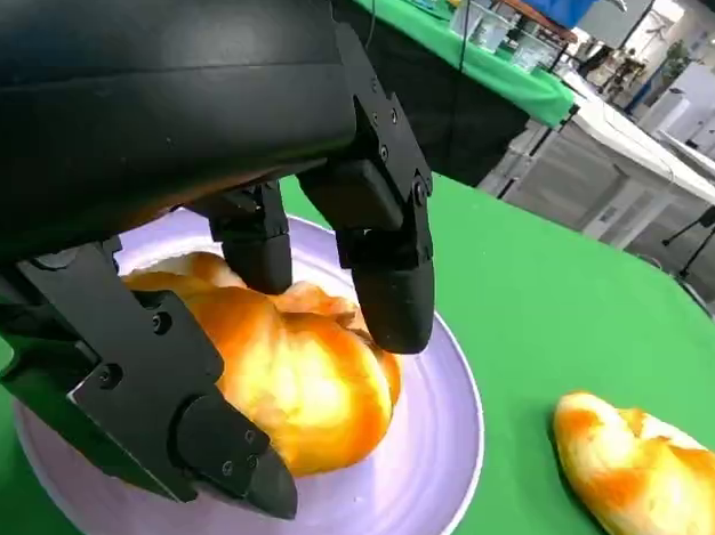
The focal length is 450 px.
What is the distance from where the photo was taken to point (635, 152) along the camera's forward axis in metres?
1.035

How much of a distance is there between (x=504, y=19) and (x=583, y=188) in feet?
9.401

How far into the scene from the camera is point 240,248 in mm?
161

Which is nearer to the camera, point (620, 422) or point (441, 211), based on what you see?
point (620, 422)

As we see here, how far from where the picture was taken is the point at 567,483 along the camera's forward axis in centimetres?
24.0

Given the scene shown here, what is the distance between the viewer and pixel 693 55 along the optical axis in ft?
15.914

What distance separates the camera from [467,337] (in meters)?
0.300

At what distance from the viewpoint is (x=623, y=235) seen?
229.4cm

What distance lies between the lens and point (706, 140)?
5.319 meters

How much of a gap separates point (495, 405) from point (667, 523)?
0.307 feet

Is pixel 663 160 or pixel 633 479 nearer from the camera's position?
pixel 633 479

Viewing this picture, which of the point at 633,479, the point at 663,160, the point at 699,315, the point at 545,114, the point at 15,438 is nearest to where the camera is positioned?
the point at 15,438

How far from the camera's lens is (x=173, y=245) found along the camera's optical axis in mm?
238

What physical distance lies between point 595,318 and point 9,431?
16.38 inches

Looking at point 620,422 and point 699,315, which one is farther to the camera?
point 699,315

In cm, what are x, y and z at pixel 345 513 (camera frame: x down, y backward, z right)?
(9.6, -17.3, -0.5)

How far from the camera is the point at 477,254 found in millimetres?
397

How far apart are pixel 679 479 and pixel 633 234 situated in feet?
7.934

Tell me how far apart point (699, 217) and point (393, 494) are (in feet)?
13.179

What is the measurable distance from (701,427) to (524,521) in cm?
22.6

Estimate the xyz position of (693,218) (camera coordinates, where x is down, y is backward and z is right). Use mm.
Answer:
(-375, -3333, 2549)

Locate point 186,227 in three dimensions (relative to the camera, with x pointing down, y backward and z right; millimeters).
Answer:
(-22, -246, -93)

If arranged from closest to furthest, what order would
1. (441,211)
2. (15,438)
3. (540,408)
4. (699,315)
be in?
(15,438) < (540,408) < (441,211) < (699,315)
